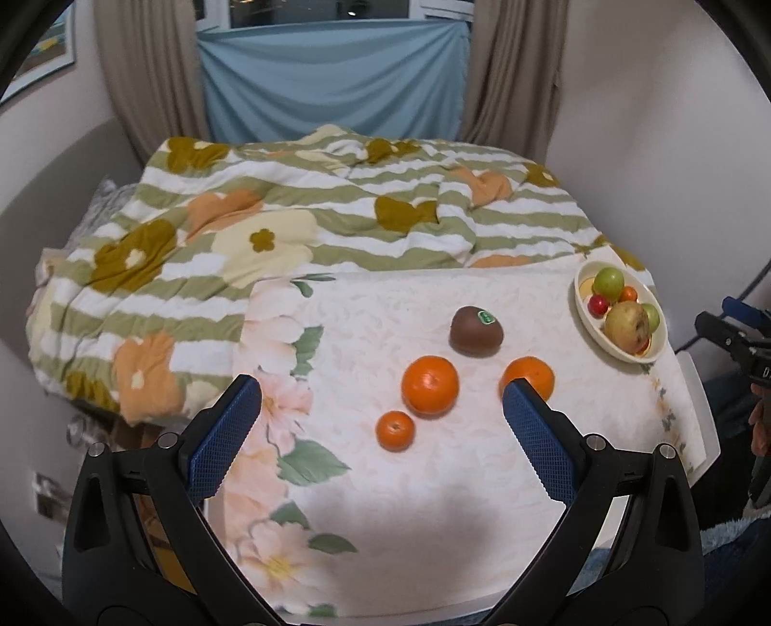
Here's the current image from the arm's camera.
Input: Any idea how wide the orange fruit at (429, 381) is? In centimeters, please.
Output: I'd put it at 5.6 cm.
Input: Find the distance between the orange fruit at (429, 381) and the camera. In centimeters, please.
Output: It's about 26.4 cm away.
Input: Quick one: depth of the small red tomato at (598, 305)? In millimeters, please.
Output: Roughly 347 mm.
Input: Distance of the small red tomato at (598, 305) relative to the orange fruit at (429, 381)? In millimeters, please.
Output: Straight line: 288 mm.
